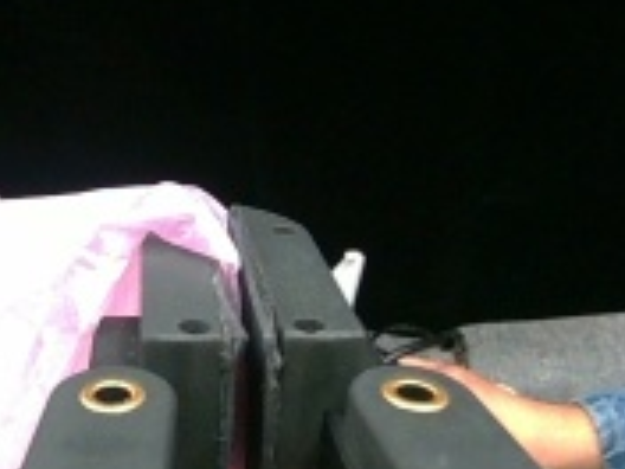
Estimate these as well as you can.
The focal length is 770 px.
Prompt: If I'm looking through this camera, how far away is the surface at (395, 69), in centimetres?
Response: approximately 120.5 cm

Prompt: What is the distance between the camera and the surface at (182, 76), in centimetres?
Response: approximately 119.4 cm

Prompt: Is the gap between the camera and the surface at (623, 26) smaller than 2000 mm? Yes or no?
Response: yes

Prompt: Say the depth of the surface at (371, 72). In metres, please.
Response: approximately 1.207 m

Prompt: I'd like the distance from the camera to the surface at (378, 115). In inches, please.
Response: approximately 48.9 in

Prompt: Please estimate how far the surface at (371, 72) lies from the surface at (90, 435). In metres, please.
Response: approximately 1.175 m

